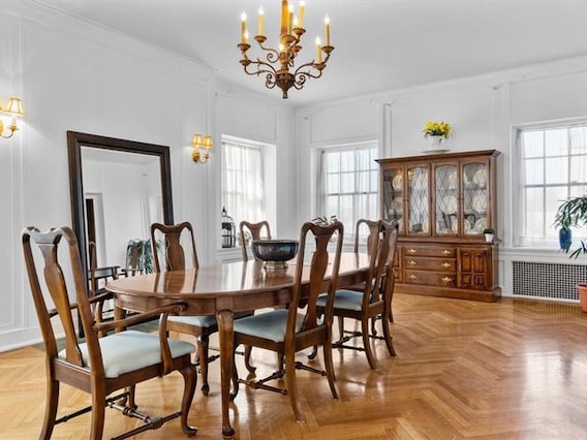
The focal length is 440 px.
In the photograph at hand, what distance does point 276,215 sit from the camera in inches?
281

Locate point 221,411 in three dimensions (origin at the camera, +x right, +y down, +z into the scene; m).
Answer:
(-0.39, 1.06, 2.46)

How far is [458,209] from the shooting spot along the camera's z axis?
5735 millimetres

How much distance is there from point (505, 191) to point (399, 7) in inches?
118

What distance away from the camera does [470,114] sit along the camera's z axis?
5979 mm

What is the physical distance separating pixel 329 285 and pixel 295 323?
366 mm

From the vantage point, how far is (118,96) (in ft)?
15.0

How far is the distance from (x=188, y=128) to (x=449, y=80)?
3.55 m

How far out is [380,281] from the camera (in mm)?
3415

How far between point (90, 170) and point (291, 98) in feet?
11.9

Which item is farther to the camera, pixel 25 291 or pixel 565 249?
pixel 565 249

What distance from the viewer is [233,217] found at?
6.61 m

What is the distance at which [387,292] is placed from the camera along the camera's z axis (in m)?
3.58

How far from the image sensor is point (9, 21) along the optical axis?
3754 mm

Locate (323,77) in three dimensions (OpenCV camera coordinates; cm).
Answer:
(41, -190, 593)

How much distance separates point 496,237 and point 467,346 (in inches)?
99.1

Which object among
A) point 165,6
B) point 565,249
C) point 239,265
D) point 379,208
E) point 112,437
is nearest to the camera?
point 112,437

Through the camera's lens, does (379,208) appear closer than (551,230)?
No

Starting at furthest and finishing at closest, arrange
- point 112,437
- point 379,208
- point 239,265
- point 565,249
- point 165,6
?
point 379,208
point 565,249
point 165,6
point 239,265
point 112,437

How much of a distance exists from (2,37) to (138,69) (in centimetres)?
130

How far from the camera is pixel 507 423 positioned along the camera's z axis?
90.7 inches

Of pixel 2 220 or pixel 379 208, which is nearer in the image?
pixel 2 220

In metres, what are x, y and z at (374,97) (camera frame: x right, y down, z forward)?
(1.24, -1.86, 6.74)
